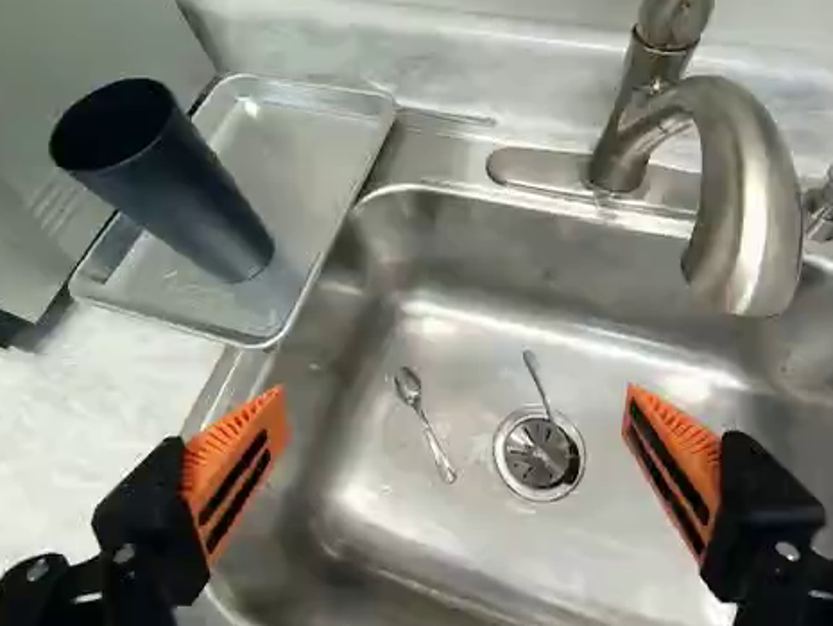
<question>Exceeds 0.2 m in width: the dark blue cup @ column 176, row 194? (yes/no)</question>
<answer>No</answer>
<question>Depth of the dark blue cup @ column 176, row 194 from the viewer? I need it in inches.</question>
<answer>It's roughly 12 in from the lens.</answer>
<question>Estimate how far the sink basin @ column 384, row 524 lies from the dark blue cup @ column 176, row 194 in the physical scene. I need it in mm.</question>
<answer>About 419 mm.</answer>
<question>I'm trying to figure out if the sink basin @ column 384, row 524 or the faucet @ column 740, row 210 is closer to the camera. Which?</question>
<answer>Closer: the faucet</answer>
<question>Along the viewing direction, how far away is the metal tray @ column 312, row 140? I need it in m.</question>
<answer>Its depth is about 0.50 m.</answer>
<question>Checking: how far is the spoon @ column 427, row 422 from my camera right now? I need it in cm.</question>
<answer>It's roughly 56 cm from the lens.</answer>
